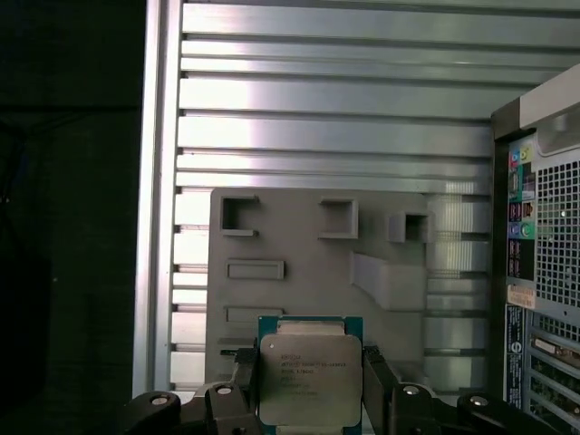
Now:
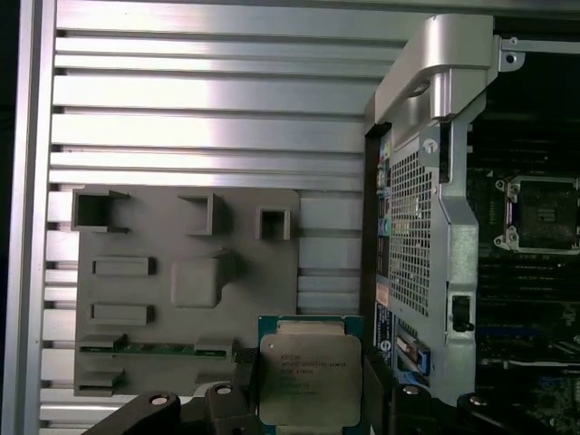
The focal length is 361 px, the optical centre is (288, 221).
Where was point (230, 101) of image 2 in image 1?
[357, 104]
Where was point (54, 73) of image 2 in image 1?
[180, 76]
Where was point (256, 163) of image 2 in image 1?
[383, 167]
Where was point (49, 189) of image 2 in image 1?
[175, 192]
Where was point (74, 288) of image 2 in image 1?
[202, 291]
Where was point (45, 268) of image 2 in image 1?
[172, 271]
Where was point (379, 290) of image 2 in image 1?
[513, 292]
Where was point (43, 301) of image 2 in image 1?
[171, 304]
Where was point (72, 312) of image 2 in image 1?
[201, 315]
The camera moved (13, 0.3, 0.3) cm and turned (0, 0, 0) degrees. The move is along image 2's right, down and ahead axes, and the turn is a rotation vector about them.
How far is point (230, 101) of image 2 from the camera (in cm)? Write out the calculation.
In image 1: (357, 104)
Lens distortion: small
Corrected for the turn = (357, 104) rotated by (0, 0, 0) degrees = (357, 104)
Disparity in x = 357 - 230 = 127 px
Pixels from centre = 357 - 288 = 69 px
Depth = (focal length * move right - pixels from centre * move ahead) / disparity = (361 * 13 - 69 * 0.3) / 127 = (4693 - 20.7) / 127 = 4672.3 / 127 = 36.8 cm
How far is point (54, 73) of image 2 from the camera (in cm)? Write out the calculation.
In image 1: (180, 76)
Lens distortion: small
Corrected for the turn = (180, 76) rotated by (0, 0, 0) degrees = (180, 76)
Disparity in x = 180 - 54 = 126 px
Pixels from centre = 180 - 288 = -108 px
Depth = (focal length * move right - pixels from centre * move ahead) / disparity = (361 * 13 - (-108) * 0.3) / 126 = (4693 - (-32.4)) / 126 = 4725.4 / 126 = 37.5 cm
